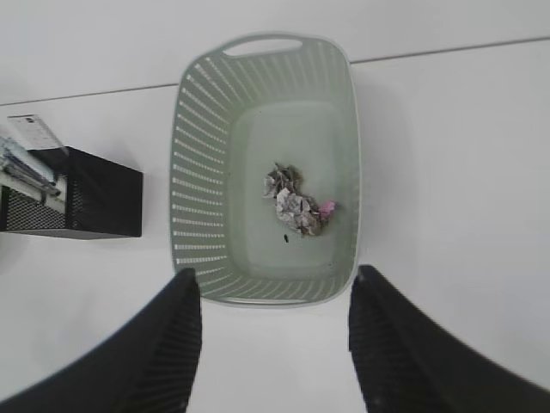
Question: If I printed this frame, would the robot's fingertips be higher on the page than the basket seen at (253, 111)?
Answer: No

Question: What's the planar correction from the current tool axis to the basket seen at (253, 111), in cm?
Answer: 1 centimetre to the left, 3 centimetres down

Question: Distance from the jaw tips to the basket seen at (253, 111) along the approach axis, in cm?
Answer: About 33 centimetres

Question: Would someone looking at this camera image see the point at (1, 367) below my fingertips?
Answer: Yes

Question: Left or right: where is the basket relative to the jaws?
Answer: Left

